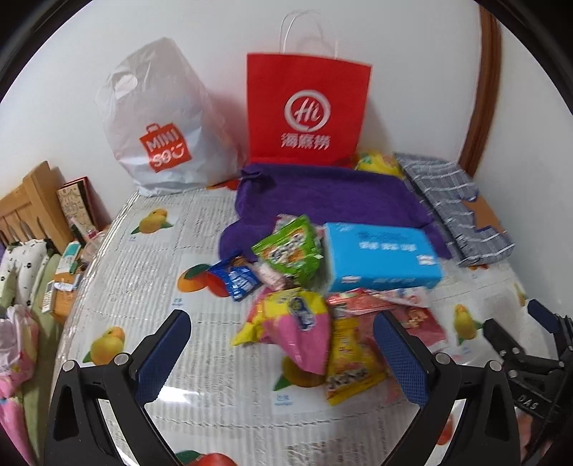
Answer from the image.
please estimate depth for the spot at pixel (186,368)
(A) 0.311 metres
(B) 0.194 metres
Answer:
(B)
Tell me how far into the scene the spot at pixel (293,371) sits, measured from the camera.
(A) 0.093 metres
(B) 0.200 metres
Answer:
(B)
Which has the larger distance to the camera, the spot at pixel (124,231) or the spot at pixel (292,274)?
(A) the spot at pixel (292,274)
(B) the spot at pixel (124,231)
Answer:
(B)
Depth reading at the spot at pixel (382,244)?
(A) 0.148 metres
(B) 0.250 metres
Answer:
(B)
